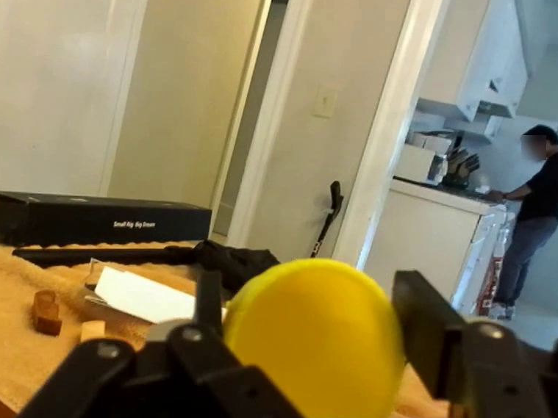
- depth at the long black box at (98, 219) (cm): 87.1
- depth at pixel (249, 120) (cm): 397.7
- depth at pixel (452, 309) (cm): 14.3
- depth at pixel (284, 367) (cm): 16.2
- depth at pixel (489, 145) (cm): 446.9
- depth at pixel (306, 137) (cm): 223.2
